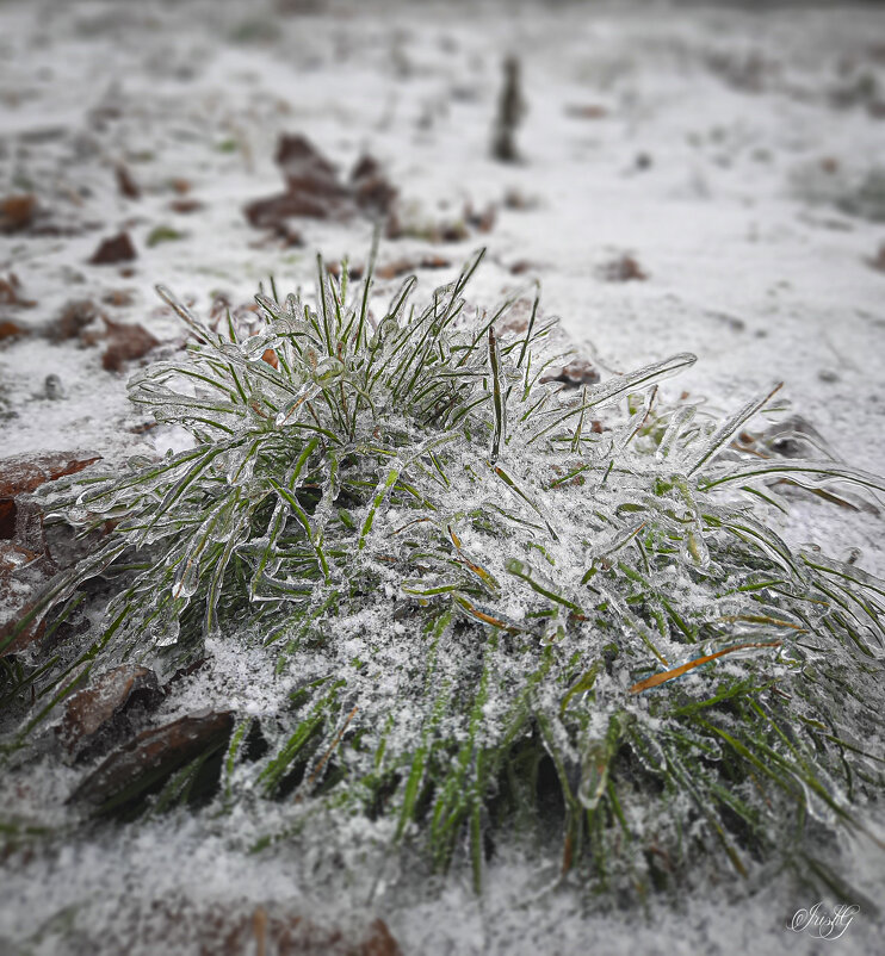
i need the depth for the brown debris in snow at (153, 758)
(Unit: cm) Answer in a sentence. The distance from the camera to the brown debris in snow at (153, 758) is 27.3 cm.
